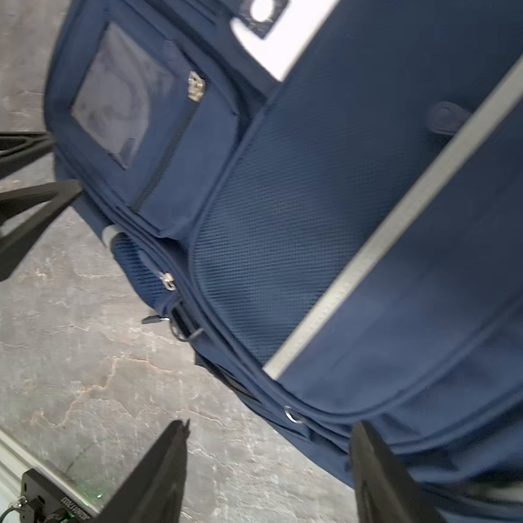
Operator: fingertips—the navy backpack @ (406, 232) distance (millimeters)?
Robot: ~107mm
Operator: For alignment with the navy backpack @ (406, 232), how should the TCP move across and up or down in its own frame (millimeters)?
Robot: right 68mm, up 35mm
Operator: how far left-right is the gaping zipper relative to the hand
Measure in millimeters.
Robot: left 44mm
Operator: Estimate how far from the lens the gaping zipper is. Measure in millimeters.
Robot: ~200mm
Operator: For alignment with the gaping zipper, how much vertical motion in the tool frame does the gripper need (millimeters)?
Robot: up 97mm
